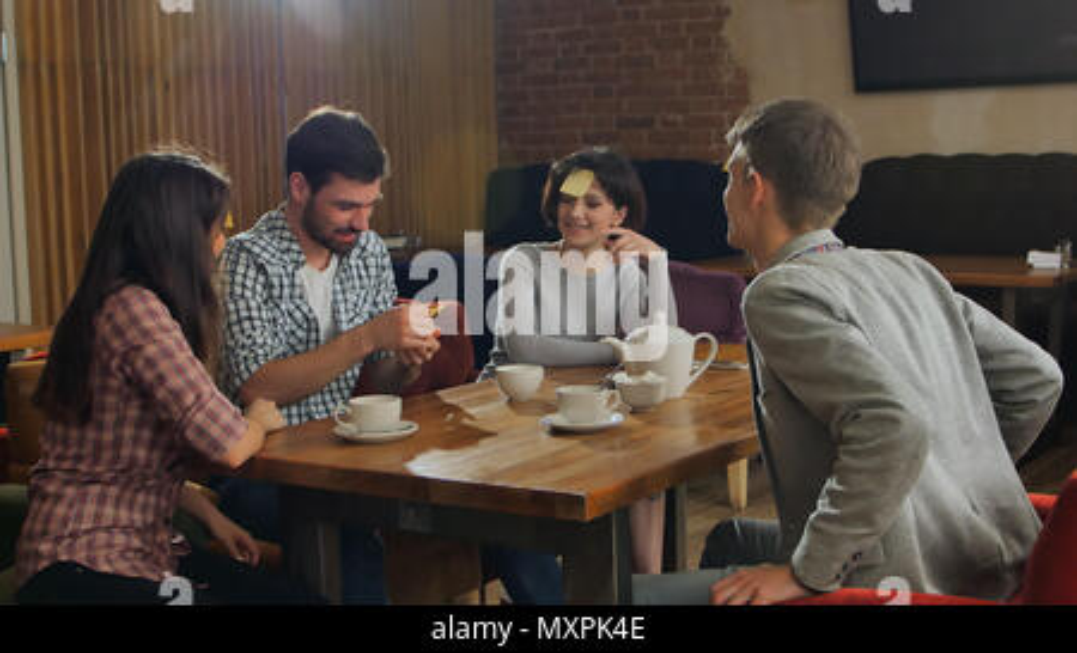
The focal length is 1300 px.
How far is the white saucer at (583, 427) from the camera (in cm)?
208.0
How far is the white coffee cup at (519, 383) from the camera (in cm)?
235.7
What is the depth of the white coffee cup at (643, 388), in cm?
222.7
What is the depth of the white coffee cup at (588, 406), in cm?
208.6
